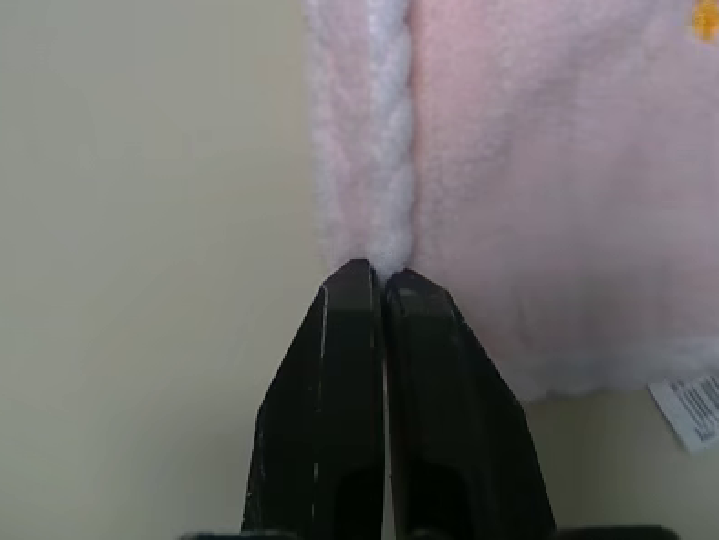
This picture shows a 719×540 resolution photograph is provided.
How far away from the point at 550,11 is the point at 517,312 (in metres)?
0.05

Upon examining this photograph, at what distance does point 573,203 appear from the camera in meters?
0.13

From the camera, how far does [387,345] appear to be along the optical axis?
0.357 ft

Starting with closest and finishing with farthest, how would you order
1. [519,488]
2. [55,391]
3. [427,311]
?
[519,488]
[427,311]
[55,391]

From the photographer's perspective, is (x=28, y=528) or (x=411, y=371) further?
(x=28, y=528)

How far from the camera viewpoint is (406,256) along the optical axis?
0.430 feet

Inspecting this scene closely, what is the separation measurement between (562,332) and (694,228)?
0.03 meters

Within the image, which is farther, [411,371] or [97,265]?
[97,265]

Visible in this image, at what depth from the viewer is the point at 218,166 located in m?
0.14

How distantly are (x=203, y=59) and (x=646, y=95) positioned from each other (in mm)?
81

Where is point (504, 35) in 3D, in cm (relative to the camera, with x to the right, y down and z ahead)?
(2.6, -4.1, 12.7)

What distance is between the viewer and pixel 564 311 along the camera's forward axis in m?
0.14

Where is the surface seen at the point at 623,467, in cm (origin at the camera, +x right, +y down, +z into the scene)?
(5.3, 4.0, 15.3)

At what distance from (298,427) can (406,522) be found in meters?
0.02

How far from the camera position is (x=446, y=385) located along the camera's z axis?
0.309ft

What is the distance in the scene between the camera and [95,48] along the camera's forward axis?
132 millimetres

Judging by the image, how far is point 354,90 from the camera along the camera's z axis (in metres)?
0.13

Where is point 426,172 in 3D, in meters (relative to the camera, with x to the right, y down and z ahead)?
(0.012, -0.018, 0.131)

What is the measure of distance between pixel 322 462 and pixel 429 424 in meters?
0.01

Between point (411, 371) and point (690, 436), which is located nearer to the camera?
point (411, 371)

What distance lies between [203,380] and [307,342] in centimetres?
4.7

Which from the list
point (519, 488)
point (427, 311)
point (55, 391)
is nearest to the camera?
point (519, 488)

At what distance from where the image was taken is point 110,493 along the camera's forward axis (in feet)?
0.48
